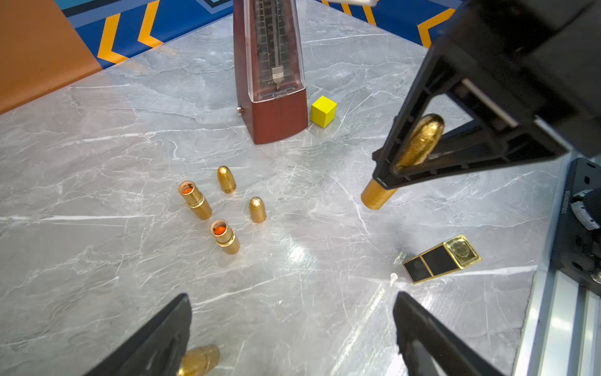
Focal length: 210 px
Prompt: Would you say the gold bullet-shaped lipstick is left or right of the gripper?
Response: right

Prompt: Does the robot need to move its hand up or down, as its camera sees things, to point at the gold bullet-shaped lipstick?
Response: up

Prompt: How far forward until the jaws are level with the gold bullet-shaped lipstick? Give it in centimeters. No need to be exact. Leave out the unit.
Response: 7

